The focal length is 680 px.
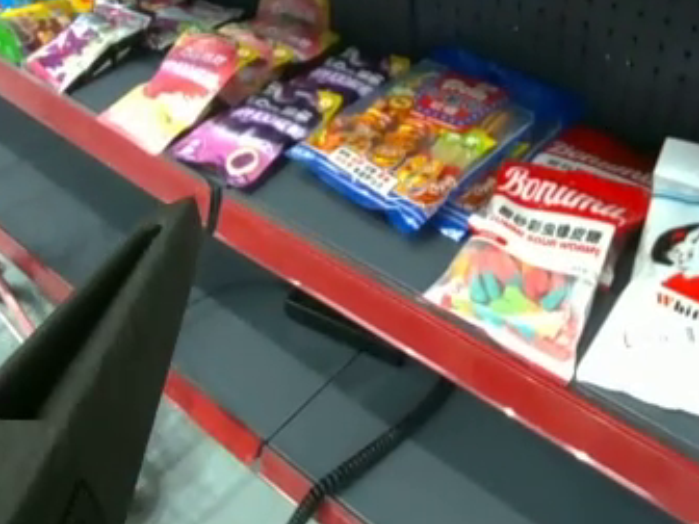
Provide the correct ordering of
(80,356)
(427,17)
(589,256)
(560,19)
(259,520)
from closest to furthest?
(80,356), (589,256), (560,19), (427,17), (259,520)

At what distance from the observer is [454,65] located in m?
0.71

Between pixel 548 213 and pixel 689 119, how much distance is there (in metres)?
0.20

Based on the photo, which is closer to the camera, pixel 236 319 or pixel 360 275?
pixel 360 275

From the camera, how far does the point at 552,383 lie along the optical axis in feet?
1.57

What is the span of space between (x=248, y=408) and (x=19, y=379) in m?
0.91

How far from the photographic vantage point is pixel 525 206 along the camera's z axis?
543 millimetres

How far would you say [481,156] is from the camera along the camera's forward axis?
0.61 m

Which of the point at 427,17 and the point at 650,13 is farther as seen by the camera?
the point at 427,17

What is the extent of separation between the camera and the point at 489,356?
50.3cm

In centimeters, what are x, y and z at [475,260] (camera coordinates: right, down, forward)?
(10.3, 0.0, 53.8)

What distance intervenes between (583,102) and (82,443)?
67.6cm

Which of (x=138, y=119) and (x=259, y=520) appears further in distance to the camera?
(x=259, y=520)

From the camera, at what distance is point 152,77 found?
0.78 metres

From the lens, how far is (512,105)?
2.162 ft

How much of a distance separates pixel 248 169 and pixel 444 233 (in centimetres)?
20.0

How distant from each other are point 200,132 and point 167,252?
622 mm

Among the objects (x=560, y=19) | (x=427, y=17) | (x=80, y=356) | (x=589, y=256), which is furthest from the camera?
(x=427, y=17)

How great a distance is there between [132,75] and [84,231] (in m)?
0.49

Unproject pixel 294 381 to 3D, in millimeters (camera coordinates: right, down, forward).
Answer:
(-72, 171, 988)

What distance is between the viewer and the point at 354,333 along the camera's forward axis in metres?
1.00

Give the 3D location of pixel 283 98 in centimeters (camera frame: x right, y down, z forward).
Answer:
(-6.6, -17.4, 73.6)

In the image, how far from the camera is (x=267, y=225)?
2.047ft
